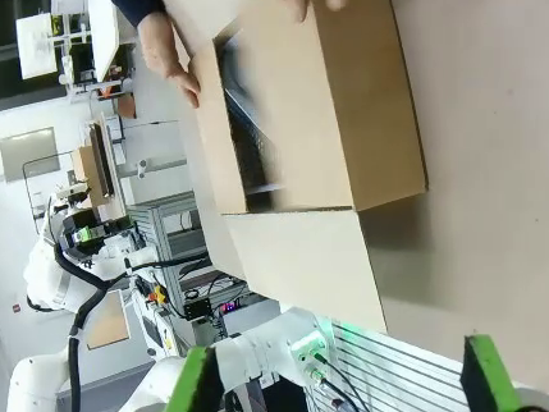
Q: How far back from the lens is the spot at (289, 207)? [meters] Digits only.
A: 0.535
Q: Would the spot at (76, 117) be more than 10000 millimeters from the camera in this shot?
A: no
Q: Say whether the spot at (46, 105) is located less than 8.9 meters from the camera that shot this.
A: yes
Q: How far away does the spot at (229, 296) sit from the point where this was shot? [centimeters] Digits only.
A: 260.3
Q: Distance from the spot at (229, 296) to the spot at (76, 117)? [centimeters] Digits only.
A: 406.7
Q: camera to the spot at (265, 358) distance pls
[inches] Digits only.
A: 38.3
